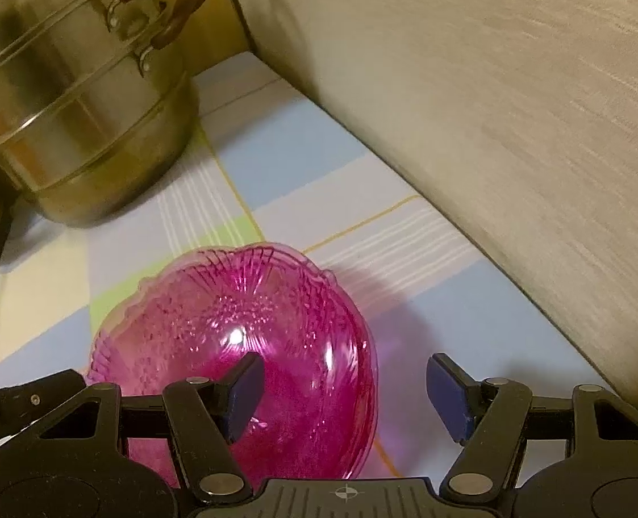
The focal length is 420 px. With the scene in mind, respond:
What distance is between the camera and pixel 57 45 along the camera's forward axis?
0.952 ft

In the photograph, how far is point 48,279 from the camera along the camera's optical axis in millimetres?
408

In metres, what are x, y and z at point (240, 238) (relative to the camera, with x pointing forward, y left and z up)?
(0.349, 0.066, 0.017)

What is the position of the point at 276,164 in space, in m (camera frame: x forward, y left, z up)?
(0.397, 0.040, 0.089)

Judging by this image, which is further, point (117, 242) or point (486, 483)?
point (117, 242)

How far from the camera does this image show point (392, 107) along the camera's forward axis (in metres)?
0.305

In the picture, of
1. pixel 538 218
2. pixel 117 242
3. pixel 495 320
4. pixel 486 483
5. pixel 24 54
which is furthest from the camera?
pixel 117 242

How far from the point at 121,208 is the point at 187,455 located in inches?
17.00

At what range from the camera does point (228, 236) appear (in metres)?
0.355

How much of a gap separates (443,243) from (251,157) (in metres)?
0.224

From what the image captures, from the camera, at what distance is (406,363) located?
0.240m

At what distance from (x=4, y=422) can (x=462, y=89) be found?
27.7 cm

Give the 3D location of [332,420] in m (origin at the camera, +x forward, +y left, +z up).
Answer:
(0.190, -0.006, -0.076)

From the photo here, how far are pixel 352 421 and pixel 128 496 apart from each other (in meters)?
0.145

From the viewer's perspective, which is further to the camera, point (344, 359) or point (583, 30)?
point (344, 359)

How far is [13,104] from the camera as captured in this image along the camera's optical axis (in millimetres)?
306

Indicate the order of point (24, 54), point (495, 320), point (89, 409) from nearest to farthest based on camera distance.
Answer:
point (89, 409) < point (495, 320) < point (24, 54)

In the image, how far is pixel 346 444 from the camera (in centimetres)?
17.9

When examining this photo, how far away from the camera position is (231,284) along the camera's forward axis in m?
0.256

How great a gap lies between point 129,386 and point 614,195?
0.935 feet

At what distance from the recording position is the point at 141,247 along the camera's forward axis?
385 millimetres

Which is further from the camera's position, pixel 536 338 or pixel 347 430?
pixel 536 338
